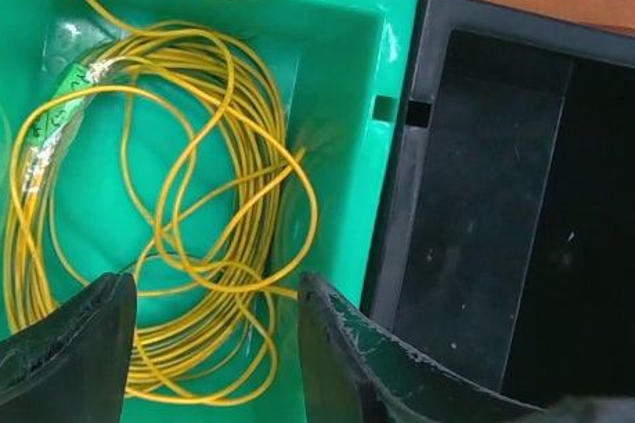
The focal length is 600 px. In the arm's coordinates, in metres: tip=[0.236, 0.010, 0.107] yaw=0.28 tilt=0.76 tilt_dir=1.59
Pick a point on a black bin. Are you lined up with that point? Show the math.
Black bin: pixel (572, 137)
Spot straight below the gripper: (171, 227)
Error right in the image ≈ 0.168 m
Error up in the image ≈ 0.036 m
Image right, in the arm's axes = (cos(yaw), sin(yaw)) = (cos(0.28), sin(0.28)) = (0.961, 0.276)
Image up, in the arm's axes = (-sin(yaw), cos(yaw)) = (-0.276, 0.961)
Move = error right × image right + error up × image up = 0.168 × (0.961, 0.276) + 0.036 × (-0.276, 0.961) = (0.152, 0.081) m
Target = tip + move = (0.236, 0.010) + (0.152, 0.081) = (0.388, 0.091) m
Distance to move = √(0.152² + 0.081²) = 0.172 m
Lined up (within 0.02 m)? 0.172 ≥ 0.02, so no
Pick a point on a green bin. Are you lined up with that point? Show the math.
Green bin: pixel (320, 17)
Spot straight below the gripper: (171, 227)
Error right in the image ≈ 0.037 m
Error up in the image ≈ 0.072 m
Image right, in the arm's axes = (cos(yaw), sin(yaw)) = (cos(0.28), sin(0.28)) = (0.961, 0.276)
Image up, in the arm's axes = (-sin(yaw), cos(yaw)) = (-0.276, 0.961)
Move = error right × image right + error up × image up = 0.037 × (0.961, 0.276) + 0.072 × (-0.276, 0.961) = (0.016, 0.079) m
Target = tip + move = (0.236, 0.010) + (0.016, 0.079) = (0.252, 0.089) m
Distance to move = √(0.016² + 0.079²) = 0.081 m
Lined up (within 0.02 m)? 0.081 ≥ 0.02, so no
